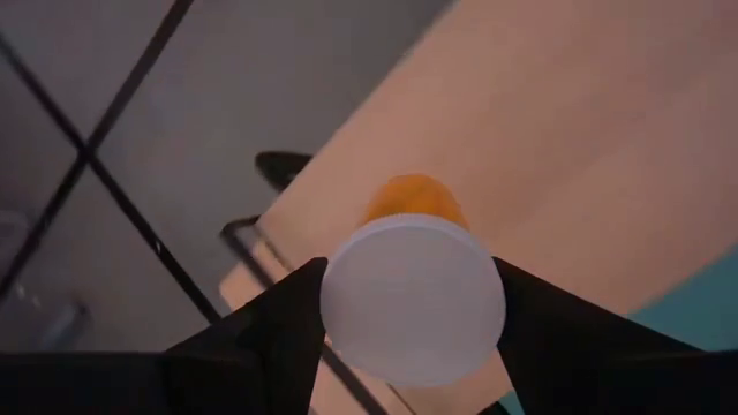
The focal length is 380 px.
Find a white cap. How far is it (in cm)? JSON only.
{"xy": [413, 295], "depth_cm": 8.8}
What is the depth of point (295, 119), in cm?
133.5
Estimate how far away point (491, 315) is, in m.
0.086
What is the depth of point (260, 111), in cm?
138.5
